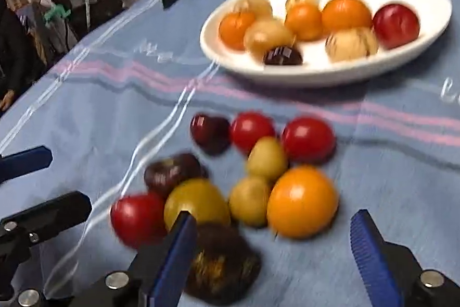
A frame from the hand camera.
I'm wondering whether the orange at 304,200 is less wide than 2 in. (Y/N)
Y
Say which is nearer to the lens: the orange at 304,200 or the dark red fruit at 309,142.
the orange
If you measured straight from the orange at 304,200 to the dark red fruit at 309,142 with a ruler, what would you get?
1.8 in
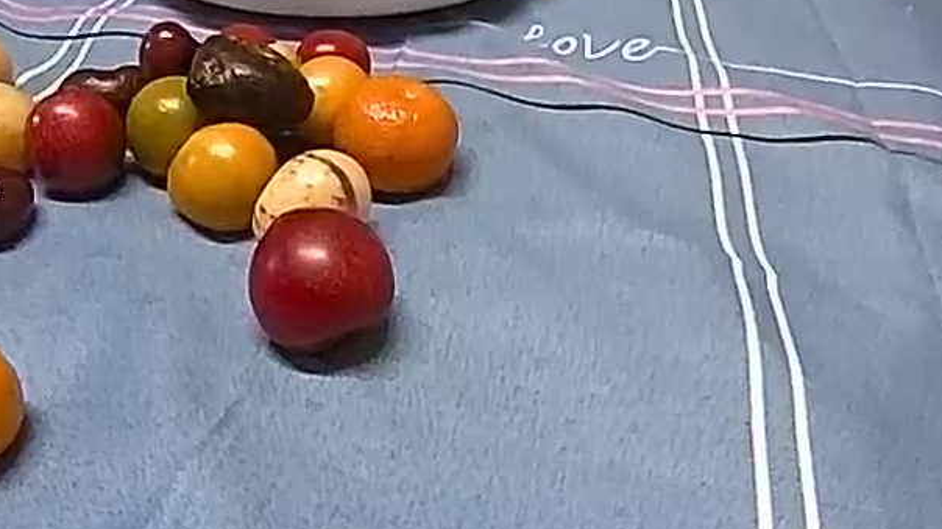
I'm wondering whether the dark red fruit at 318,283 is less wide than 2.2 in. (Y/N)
Y
